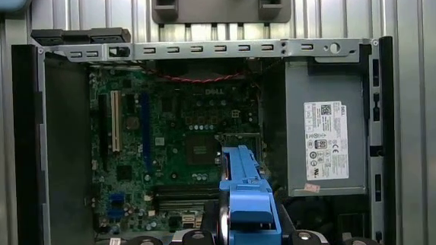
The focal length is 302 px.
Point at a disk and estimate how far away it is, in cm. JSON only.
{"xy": [243, 209], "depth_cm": 11.8}
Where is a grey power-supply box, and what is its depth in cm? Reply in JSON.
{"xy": [327, 140], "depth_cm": 29.9}
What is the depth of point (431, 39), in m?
0.46
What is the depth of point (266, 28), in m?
0.46
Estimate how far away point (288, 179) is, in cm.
29.9
